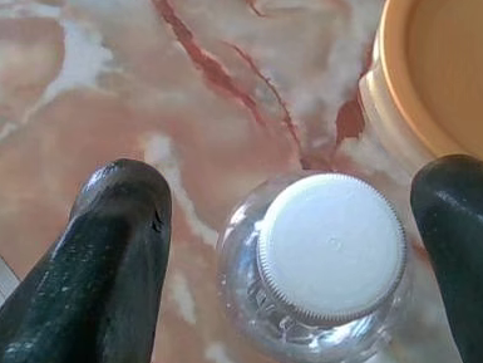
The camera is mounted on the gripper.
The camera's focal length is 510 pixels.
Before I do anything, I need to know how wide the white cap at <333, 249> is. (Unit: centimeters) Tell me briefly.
Approximately 2.8 cm.

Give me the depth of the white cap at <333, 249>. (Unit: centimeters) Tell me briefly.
Approximately 9.7 cm.

